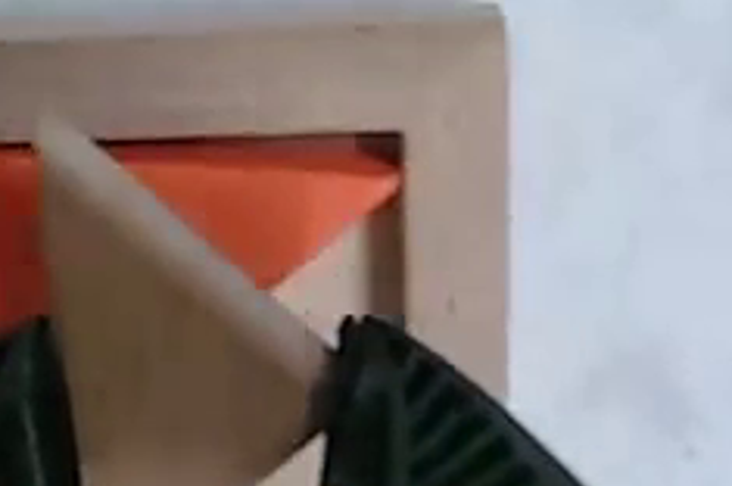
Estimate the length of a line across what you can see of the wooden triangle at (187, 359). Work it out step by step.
Physical size ≈ 2.3 cm
Opposite edges: (67, 369), (324, 348)
Apparent size = √((324 − 67)² + (369 − 348)²) = 258 px
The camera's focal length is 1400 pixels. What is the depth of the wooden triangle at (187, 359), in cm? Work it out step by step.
Depth = focal length × physical size ÷ apparent size = 1400 × 2.3 ÷ 258 = 12.5 cm
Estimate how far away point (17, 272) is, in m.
0.13
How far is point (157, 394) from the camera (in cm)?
12.2
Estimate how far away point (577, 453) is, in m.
0.14
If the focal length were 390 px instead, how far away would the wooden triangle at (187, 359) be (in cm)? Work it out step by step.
Depth = focal length × physical size ÷ apparent size = 390 × 2.3 ÷ 258 = 3.5 cm
